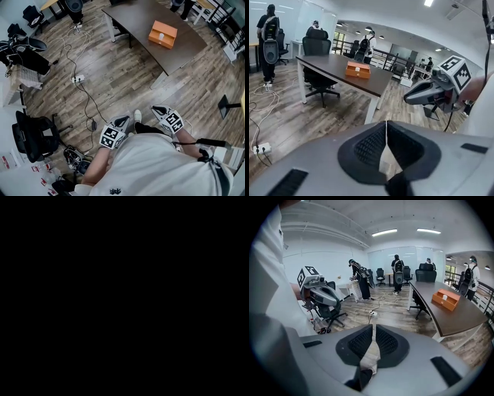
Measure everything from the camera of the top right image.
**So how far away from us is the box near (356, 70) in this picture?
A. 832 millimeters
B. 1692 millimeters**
A

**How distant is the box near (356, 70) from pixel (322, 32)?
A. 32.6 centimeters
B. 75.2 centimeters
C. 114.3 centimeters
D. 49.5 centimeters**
C

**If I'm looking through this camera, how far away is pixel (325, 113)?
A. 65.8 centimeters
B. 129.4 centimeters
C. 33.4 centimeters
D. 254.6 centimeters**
B

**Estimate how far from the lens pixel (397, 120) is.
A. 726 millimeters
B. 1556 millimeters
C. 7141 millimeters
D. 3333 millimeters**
B

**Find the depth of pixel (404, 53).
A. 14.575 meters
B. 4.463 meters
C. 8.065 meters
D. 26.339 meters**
B

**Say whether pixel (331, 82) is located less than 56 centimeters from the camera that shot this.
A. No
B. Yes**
A

